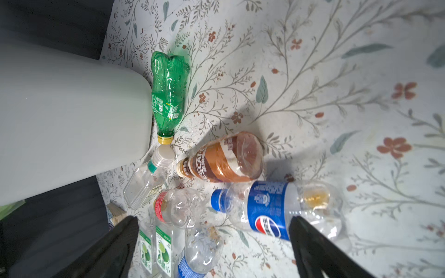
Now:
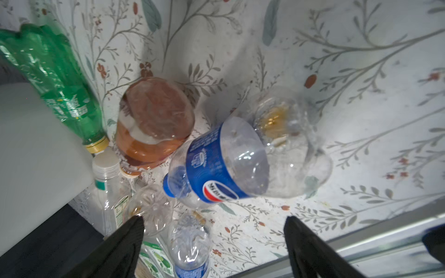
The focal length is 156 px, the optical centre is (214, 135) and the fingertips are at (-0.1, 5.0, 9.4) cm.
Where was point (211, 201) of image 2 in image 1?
[256, 229]
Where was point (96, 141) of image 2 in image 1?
[166, 137]
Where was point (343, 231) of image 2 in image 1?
out of view
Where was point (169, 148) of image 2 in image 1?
[241, 179]
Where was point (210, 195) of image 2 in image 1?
[259, 225]
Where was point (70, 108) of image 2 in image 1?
[169, 111]
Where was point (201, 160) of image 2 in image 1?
[263, 200]
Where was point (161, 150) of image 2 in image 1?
[236, 178]
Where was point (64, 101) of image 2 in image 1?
[169, 106]
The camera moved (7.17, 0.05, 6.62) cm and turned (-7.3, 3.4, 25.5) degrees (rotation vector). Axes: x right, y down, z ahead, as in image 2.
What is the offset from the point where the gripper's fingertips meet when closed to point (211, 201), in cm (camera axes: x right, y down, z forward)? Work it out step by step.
Same point in image 1: (256, 229)
Lens distortion: small
With the camera's turn undone = (256, 229) rotated by (7.3, -3.4, -25.5) degrees = (274, 180)
Shift in x = 274 - 211 = 63 px
Pixels from centre = 274 - 214 = 60 px
Depth = (focal length * move right - pixels from centre * move ahead) / shift = (156 * 7.17 - 60 * 6.62) / 63 = (1118.52 - 397.2) / 63 = 721.32 / 63 = 11.4 cm
Right of the camera: about -0.3 cm
Down from the camera: about 4.6 cm
Offset = (right, down, depth) - fingertips = (-0.3, 4.6, 11.4) - (-0.1, 5.0, 9.4) = (-0.2, -0.4, 2.0) cm
If I closed now, would that point be between the fingertips? no
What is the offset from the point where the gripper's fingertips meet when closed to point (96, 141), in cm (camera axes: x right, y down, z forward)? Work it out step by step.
Same point in image 1: (166, 137)
Lens distortion: small
With the camera's turn undone = (166, 137) rotated by (7.3, -3.4, -25.5) degrees = (157, 141)
Shift in x = 157 - 96 = 61 px
Pixels from centre = 157 - 214 = -57 px
Depth = (focal length * move right - pixels from centre * move ahead) / shift = (156 * 7.17 - (-57) * 6.62) / 61 = (1118.52 - (-377.34)) / 61 = 1495.86 / 61 = 24.5 cm
Right of the camera = (x - centre x) * depth / focal length = (96 - 214) * 24.5 / 156 = -18.5 cm
Down from the camera = (y - centre y) * depth / focal length = (141 - 135) * 24.5 / 156 = 0.9 cm
Offset = (right, down, depth) - fingertips = (-18.5, 0.9, 24.5) - (-0.1, 5.0, 9.4) = (-18.4, -4.1, 15.1) cm
If I closed now, would that point be between the fingertips? no
